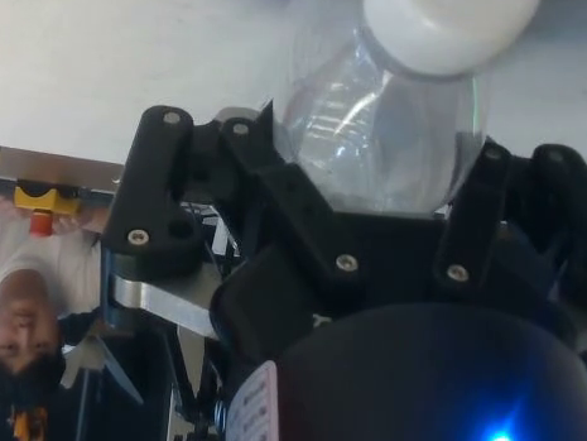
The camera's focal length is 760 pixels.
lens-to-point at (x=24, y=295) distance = 1811mm
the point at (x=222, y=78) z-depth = 350mm
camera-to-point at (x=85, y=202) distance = 1461mm
